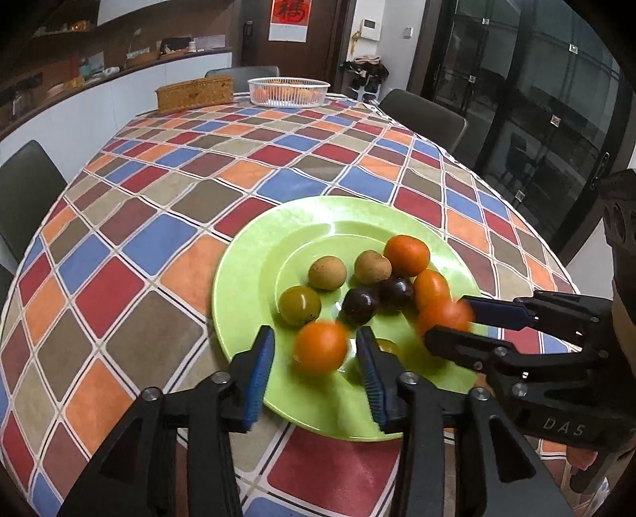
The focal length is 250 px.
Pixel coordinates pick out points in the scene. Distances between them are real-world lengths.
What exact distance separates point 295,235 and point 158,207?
0.176 metres

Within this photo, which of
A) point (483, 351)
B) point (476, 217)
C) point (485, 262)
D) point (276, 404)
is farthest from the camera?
point (476, 217)

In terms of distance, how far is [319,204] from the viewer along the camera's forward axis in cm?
23.7

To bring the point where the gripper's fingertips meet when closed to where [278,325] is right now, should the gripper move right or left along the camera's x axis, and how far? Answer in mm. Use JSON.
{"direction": "left", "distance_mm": 24}

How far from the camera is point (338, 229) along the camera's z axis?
0.754 feet

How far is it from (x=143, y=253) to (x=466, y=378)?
0.293 metres

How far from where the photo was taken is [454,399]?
0.065 metres

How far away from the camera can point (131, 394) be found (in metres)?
0.115

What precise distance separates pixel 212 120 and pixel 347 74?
6.008 feet

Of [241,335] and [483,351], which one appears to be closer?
[483,351]

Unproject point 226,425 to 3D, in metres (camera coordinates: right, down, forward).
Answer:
(-0.029, 0.050, 0.063)

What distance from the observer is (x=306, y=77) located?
1.749 metres

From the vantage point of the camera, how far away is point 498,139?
0.946m

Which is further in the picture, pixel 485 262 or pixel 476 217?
pixel 476 217

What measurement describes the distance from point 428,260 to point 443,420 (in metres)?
0.149

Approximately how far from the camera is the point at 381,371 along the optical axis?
0.269 ft

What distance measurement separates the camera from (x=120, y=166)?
316 millimetres

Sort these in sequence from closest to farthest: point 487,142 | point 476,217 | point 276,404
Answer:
point 276,404, point 476,217, point 487,142

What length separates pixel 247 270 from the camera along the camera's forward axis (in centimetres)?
17.7

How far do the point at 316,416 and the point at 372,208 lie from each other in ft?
0.661

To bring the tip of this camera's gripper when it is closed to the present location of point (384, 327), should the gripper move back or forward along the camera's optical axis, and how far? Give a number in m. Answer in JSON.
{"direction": "forward", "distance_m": 0.042}

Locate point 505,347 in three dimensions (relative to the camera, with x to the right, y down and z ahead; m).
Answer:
(0.090, 0.036, 0.085)

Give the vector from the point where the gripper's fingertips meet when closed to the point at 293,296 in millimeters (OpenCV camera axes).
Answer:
(-14, -18, 22)

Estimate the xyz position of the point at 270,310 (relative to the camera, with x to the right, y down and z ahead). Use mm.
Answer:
(-31, 28, 167)

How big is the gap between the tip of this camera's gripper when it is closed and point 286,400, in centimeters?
4.1

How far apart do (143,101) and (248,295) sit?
1879 millimetres

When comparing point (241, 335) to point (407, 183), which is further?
point (407, 183)
